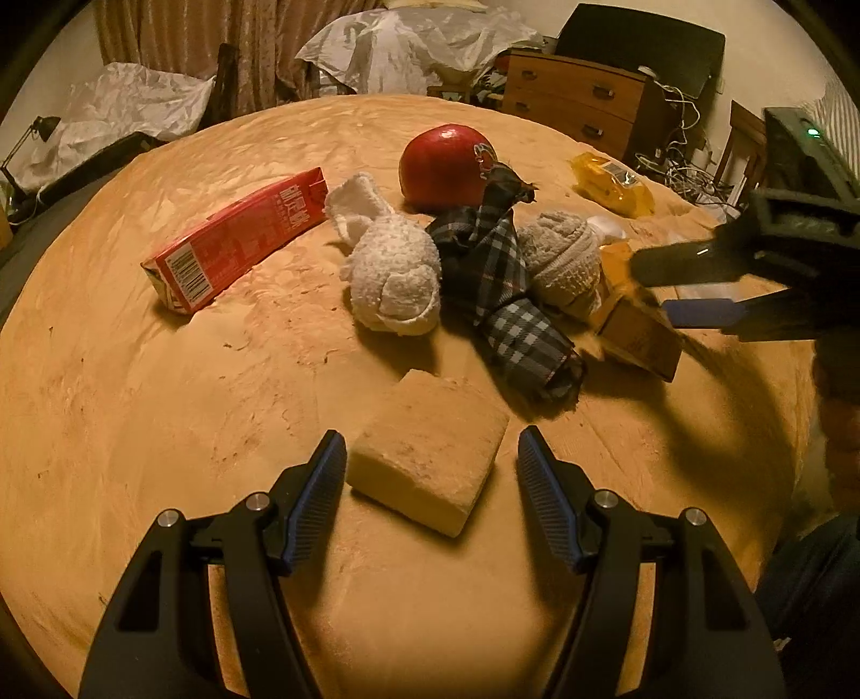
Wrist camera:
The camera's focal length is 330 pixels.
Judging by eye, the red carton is 6.3 in from the camera.
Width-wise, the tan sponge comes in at 1.5 in.
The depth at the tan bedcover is 4.4 in.
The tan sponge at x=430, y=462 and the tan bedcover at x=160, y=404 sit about 5.0 in from each other.
